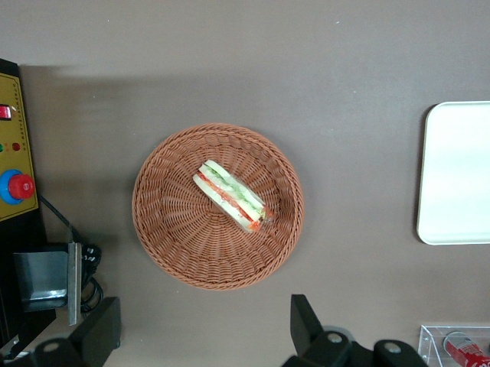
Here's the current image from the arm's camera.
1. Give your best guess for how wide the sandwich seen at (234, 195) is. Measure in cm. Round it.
5 centimetres.
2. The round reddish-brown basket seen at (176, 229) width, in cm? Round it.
29 centimetres.
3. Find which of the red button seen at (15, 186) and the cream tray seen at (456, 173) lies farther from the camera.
The cream tray.
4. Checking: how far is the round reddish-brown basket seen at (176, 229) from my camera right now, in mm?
554 millimetres.
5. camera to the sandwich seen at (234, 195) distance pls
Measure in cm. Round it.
46 centimetres.
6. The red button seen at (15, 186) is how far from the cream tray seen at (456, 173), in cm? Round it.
76 centimetres.
